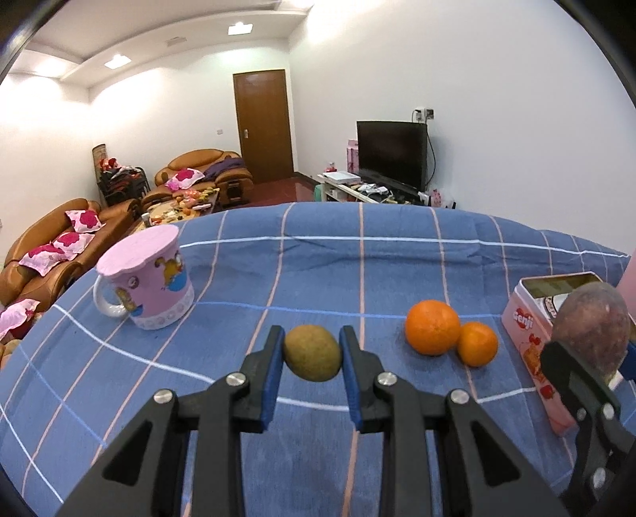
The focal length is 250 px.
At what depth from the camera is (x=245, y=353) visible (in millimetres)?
188

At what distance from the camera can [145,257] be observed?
0.590ft

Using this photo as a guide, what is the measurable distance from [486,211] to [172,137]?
166.02 inches

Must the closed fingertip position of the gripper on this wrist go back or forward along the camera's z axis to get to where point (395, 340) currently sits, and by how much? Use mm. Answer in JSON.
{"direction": "forward", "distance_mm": 61}

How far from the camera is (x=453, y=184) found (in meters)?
1.235

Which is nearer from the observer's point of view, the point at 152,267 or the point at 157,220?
the point at 152,267

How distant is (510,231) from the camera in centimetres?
23.0

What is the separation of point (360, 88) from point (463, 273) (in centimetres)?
231.2

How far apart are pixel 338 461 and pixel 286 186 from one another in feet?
13.020

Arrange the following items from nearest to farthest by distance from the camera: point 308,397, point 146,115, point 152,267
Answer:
1. point 308,397
2. point 152,267
3. point 146,115

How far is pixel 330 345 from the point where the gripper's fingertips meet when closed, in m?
0.029

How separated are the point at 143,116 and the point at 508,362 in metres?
4.642

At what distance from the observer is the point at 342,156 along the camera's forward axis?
2.507 metres

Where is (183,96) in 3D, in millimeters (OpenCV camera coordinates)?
(-2064, -2837, 2776)

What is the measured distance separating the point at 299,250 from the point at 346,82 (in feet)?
8.405

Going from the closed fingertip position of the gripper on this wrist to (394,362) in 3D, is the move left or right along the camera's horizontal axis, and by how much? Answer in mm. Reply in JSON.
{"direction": "right", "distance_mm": 66}

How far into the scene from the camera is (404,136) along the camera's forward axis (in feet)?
4.322

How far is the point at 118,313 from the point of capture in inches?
8.57

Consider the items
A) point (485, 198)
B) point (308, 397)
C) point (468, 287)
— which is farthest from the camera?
point (485, 198)

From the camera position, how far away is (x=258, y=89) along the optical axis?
317.0 cm

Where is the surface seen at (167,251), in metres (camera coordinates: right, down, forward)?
(-0.136, -0.019, 0.203)

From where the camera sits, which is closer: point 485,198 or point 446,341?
point 446,341

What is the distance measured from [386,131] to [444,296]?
1648 mm

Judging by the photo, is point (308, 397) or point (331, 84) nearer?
point (308, 397)

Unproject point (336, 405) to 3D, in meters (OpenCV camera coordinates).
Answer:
(0.018, 0.091, 0.148)

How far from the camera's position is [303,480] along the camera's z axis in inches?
4.09

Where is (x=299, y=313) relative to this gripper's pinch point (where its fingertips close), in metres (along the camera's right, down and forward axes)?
(-0.010, 0.004, 0.095)
